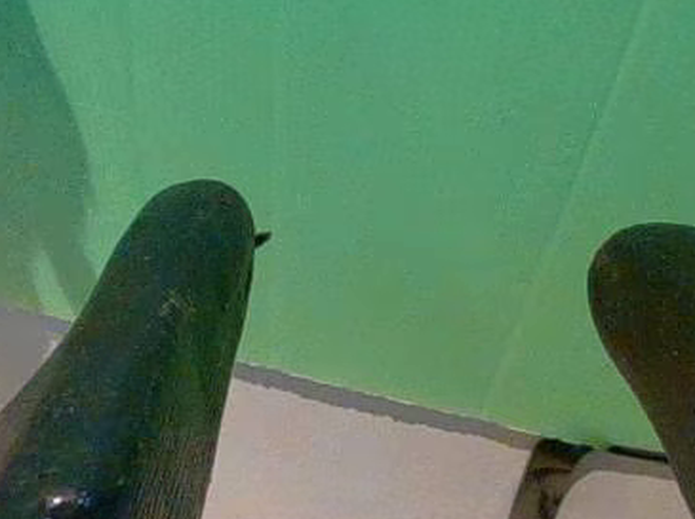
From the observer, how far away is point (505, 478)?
1.010ft

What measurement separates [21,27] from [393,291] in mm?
129

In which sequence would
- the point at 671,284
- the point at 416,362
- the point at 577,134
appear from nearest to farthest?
the point at 671,284
the point at 577,134
the point at 416,362

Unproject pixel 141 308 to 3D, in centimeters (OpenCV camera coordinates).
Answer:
(-1.9, 0.4, 7.0)

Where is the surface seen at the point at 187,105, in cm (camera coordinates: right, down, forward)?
(-4.3, -4.2, 20.5)

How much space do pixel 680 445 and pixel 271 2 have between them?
13.4cm

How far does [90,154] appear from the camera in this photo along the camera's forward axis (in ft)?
0.746

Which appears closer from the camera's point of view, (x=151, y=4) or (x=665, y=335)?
(x=665, y=335)

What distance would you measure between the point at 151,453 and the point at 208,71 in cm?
14.7

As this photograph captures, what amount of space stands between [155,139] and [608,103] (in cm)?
12.3

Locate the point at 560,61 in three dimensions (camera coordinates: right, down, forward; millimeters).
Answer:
(48, -45, 170)

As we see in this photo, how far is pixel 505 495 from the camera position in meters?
0.318

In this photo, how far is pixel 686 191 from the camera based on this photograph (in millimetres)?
187

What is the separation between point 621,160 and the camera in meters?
0.185

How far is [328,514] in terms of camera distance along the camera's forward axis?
371mm

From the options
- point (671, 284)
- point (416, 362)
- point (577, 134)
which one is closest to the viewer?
point (671, 284)

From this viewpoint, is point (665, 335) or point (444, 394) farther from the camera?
point (444, 394)

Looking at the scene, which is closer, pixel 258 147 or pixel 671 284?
pixel 671 284

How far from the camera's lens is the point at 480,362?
10.03 inches

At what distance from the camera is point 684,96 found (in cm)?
16.9

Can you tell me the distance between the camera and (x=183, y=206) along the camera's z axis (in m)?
0.091

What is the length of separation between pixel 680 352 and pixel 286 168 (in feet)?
0.479

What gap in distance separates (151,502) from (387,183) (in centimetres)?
15.3
